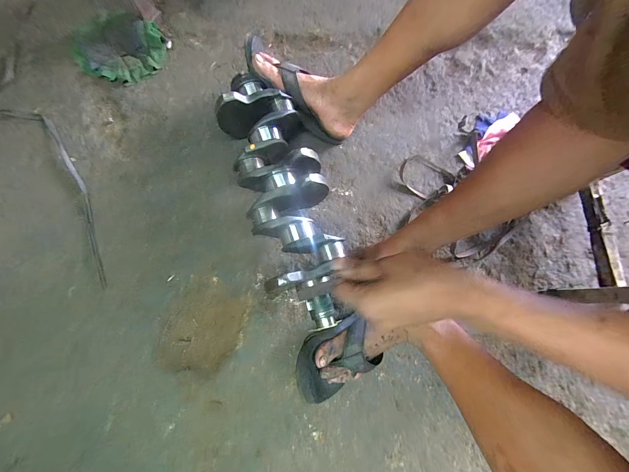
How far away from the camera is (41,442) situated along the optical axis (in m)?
0.521

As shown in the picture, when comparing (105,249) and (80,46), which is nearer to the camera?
(105,249)

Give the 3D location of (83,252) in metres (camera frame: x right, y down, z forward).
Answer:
(-0.471, 0.035, 0.595)

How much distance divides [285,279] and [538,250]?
551 millimetres

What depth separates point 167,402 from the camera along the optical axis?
53.3 cm

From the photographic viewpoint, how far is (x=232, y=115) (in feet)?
1.901

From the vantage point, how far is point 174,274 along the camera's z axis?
591mm

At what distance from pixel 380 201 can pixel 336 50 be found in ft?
1.386

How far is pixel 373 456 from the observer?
0.524 m

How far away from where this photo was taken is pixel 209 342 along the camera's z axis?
57.4cm

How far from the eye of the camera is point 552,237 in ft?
2.081

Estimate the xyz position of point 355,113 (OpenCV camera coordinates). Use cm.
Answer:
(8.6, -25.6, 61.0)

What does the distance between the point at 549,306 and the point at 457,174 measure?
0.490 meters

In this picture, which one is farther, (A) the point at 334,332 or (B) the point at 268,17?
(B) the point at 268,17

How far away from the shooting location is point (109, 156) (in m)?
0.655

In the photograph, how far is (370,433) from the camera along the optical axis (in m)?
0.535

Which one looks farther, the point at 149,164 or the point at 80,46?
the point at 80,46

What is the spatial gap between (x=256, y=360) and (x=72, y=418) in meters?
0.343

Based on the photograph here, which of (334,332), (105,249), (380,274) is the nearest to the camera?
(380,274)

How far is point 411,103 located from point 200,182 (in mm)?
529

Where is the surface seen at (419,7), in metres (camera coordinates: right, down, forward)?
(0.156, -0.340, 0.434)

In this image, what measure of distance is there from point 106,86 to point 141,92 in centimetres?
8.4

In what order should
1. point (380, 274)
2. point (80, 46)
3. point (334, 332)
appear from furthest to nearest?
point (80, 46) → point (334, 332) → point (380, 274)
